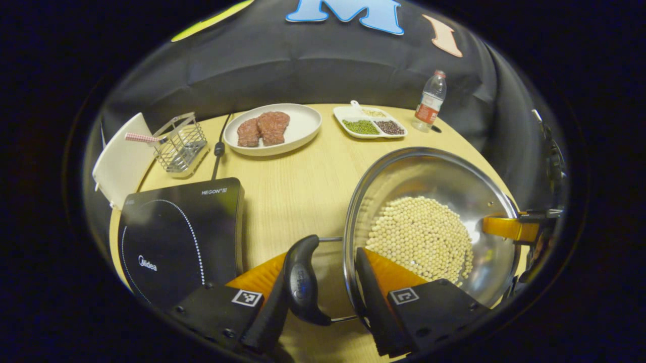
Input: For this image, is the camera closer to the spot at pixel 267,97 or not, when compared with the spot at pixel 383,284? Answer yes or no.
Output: No.
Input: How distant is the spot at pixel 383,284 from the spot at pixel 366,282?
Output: About 0.6 inches.
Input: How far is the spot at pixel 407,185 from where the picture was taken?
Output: About 8.2 inches.
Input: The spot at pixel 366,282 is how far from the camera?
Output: About 3.5 inches.
